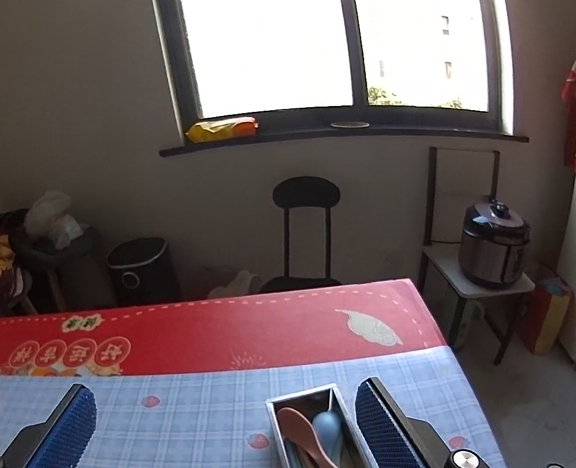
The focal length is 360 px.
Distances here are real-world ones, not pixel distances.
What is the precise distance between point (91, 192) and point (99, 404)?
3.406ft

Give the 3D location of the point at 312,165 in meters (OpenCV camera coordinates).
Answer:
(0.096, -0.254, 1.329)

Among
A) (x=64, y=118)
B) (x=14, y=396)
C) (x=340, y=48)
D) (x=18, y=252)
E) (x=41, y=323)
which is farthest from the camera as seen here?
(x=340, y=48)

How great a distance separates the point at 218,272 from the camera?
143.6 centimetres

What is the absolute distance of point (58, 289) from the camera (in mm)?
1155

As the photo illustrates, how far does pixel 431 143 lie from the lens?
133.8 cm

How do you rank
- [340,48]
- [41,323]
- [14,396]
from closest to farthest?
[14,396], [41,323], [340,48]

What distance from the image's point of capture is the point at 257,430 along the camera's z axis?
41.8 centimetres

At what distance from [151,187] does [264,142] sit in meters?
0.454

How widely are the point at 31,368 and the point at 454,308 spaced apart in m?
1.324

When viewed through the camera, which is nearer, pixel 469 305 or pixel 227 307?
pixel 227 307

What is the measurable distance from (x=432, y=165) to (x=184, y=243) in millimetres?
1045

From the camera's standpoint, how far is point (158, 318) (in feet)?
2.158

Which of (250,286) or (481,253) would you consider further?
(250,286)

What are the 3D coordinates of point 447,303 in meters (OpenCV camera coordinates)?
(0.661, 0.253, 1.363)

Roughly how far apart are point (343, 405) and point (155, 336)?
14.66 inches

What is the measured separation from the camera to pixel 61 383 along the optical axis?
491 mm

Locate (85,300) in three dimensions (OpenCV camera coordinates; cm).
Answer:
(-90.4, 27.8, 142.0)

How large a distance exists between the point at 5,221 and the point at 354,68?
1.466 metres

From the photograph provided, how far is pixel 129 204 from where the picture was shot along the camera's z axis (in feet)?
4.279

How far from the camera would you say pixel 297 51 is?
130.3 centimetres

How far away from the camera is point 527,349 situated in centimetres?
141.3

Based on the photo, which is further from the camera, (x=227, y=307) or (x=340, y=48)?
(x=340, y=48)
